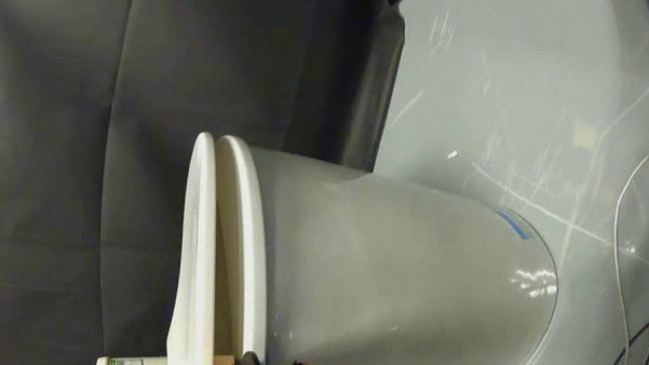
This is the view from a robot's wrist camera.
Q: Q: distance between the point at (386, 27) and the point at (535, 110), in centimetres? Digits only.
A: 46.1
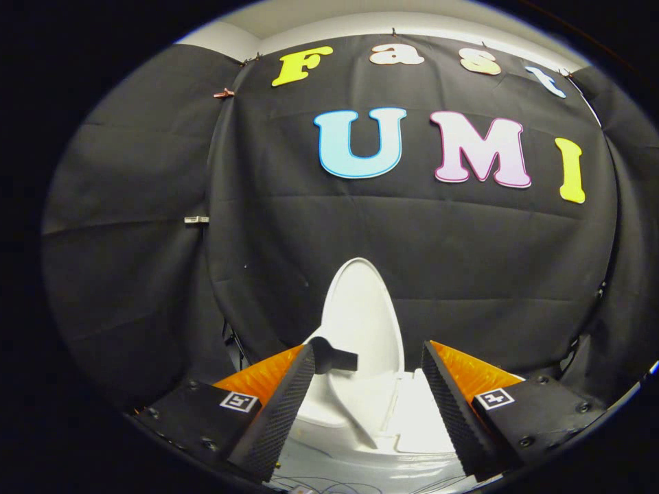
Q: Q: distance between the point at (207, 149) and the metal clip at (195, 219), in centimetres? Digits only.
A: 37.6
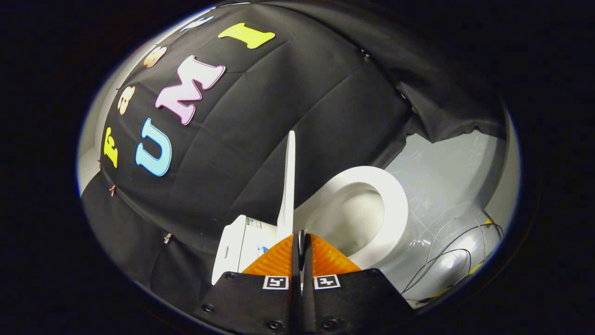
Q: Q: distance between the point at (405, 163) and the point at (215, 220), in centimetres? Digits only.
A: 118.6
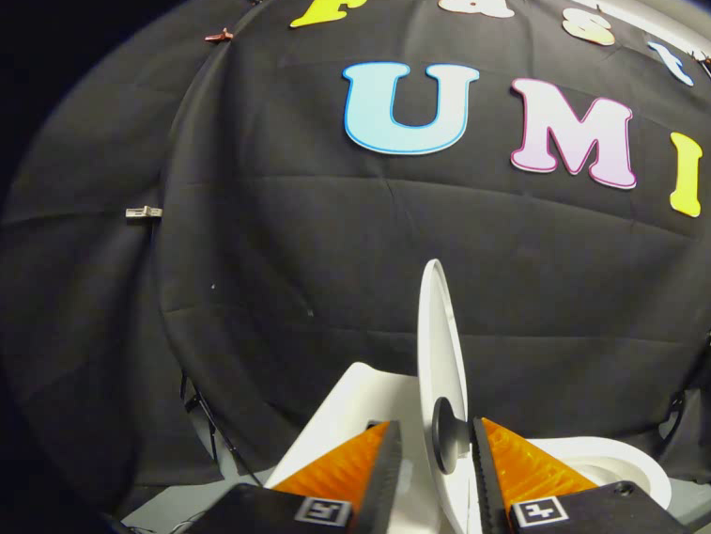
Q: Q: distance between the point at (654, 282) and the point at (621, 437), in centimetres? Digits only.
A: 69.9
